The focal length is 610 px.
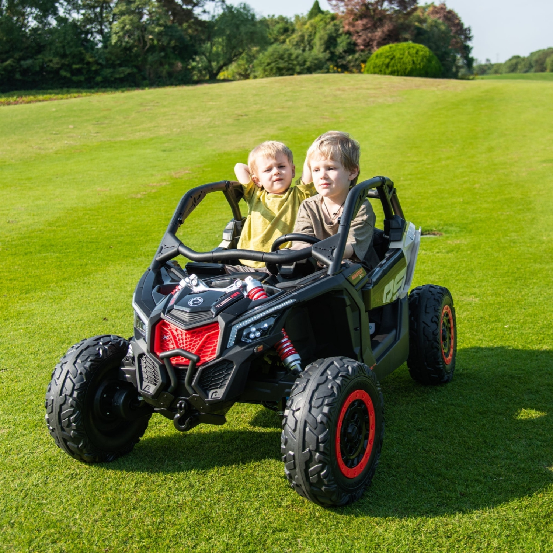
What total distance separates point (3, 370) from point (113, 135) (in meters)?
15.2

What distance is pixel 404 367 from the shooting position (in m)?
4.47

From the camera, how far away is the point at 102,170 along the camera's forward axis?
1384cm

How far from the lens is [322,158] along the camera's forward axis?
346cm

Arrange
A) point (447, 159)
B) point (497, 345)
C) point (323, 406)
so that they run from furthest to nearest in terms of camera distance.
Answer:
point (447, 159), point (497, 345), point (323, 406)

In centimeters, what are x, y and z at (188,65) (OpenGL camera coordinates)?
(-521, 1244, -3622)

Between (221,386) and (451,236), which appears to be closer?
(221,386)

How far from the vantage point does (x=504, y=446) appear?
3.22 meters

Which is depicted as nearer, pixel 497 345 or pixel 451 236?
pixel 497 345

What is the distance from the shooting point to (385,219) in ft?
12.9

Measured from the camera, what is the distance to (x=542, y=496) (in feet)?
9.07

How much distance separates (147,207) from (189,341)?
8.25 m

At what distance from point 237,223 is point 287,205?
0.42 m

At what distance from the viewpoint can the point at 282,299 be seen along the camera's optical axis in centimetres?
274

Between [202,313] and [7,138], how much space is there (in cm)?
1715

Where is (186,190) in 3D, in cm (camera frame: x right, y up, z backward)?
(-173, 166, -1180)

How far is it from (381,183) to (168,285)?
1.39 meters

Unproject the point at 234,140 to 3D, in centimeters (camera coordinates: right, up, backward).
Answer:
(-122, 393, -1773)

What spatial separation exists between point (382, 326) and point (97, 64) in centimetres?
3296

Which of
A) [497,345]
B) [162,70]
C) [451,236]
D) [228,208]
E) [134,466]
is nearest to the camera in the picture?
[134,466]

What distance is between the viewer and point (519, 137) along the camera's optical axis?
17.2 metres

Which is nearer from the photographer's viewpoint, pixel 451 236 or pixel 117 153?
pixel 451 236

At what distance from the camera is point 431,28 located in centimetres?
3953
